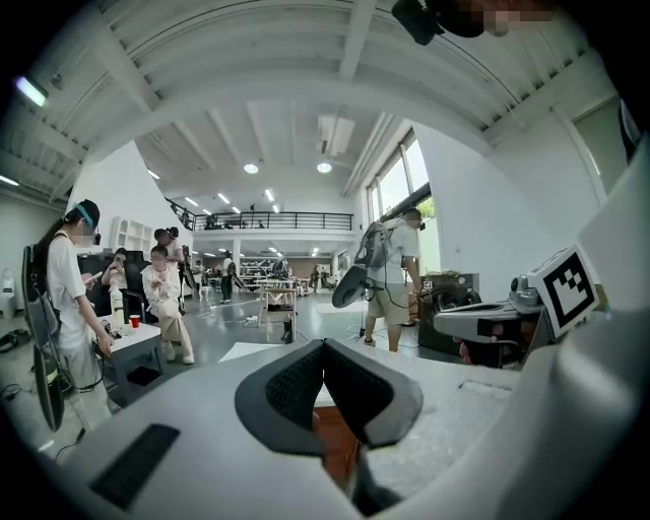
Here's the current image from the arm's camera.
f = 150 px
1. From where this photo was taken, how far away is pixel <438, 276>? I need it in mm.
Roughly 1434 mm from the viewpoint.
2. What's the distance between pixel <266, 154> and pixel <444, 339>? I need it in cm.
Estimated: 764.8 cm.
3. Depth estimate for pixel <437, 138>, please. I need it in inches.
Around 76.8 in.
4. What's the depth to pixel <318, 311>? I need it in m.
3.366 m or so.
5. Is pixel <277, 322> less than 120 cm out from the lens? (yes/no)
no
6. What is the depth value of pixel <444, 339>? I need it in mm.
Its depth is about 1325 mm.
